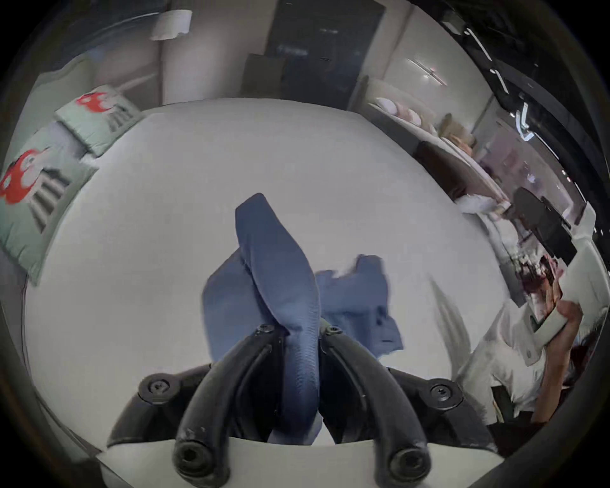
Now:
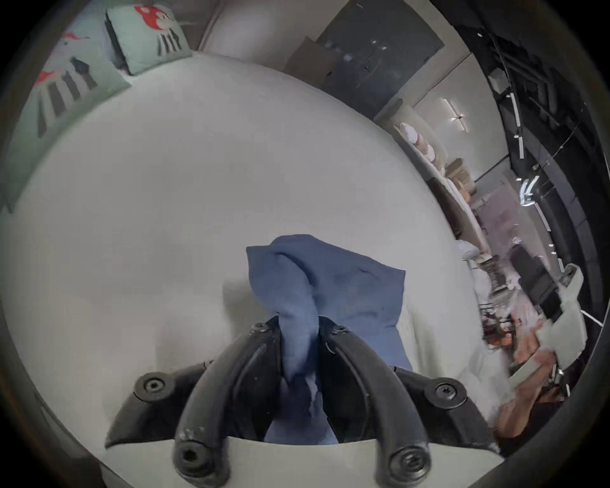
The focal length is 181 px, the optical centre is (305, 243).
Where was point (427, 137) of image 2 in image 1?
[407, 104]
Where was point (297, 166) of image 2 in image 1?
[217, 188]
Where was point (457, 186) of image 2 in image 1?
[455, 142]
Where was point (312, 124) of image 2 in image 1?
[246, 139]
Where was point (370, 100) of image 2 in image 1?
[341, 87]
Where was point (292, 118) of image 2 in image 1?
[224, 142]
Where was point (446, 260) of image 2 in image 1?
[436, 224]
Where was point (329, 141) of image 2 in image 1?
[262, 149]
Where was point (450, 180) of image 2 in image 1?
[446, 138]
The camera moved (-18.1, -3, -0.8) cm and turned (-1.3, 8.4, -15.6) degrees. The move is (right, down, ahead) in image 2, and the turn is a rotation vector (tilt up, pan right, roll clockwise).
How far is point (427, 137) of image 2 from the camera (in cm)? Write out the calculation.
Same point in image 1: (407, 104)
Lens distortion: too large to triangulate
Depth by eye ≈ 238.9 cm
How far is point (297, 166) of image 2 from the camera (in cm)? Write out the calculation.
Same point in image 1: (217, 188)
Lens distortion: too large to triangulate
Depth by eye ≈ 32.2 cm
